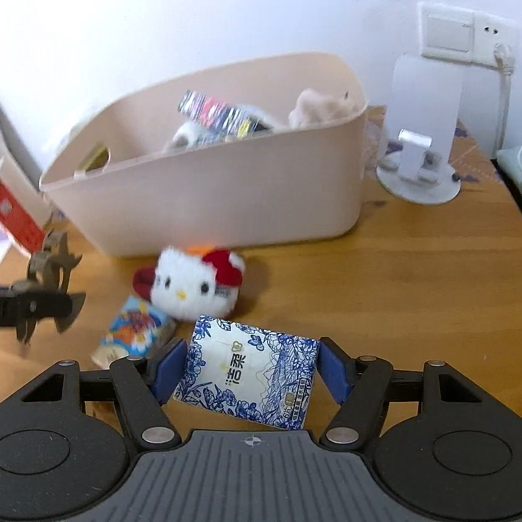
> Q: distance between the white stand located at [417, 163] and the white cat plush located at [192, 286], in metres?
My estimate is 0.176 m.
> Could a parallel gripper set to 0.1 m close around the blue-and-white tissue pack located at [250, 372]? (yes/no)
yes
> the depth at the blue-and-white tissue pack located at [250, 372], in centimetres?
11.4 cm.
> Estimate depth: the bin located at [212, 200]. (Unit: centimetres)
The bin located at [212, 200] sits about 18.3 cm away.
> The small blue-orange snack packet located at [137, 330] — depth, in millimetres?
Maybe 180 mm.
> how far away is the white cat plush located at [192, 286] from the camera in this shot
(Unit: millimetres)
Close to 173 mm.
